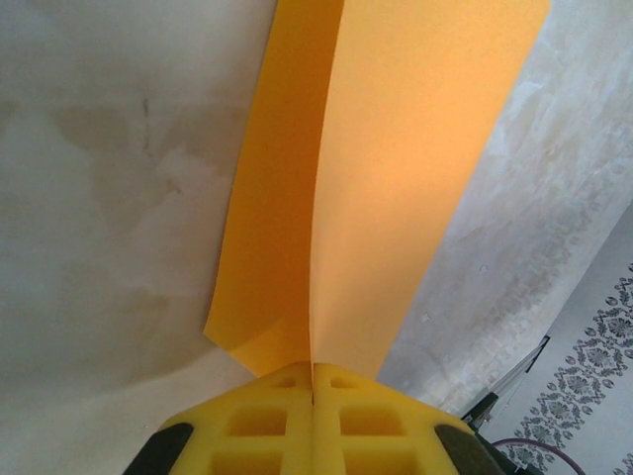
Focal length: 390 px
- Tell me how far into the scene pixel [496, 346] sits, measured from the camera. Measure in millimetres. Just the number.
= 359
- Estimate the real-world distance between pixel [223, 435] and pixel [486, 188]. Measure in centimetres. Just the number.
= 14.6
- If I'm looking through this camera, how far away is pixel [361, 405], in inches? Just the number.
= 2.8
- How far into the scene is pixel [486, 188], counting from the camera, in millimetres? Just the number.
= 165
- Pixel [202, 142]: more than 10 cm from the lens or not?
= no
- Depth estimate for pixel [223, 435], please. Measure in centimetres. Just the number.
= 6.2
